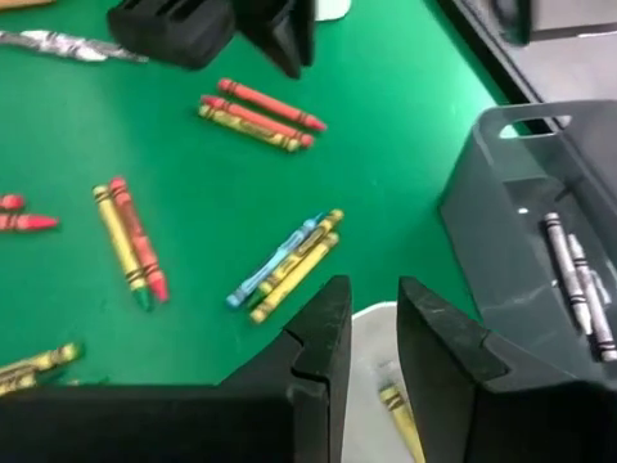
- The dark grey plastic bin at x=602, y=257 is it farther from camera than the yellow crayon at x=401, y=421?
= Yes.
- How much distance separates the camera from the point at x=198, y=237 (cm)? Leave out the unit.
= 27.8
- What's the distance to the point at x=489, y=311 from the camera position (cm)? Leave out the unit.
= 25.9
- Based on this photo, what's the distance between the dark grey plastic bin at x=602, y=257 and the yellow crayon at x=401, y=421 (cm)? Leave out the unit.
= 20.6
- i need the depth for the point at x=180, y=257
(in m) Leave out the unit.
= 0.270
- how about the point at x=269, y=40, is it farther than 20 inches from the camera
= No.
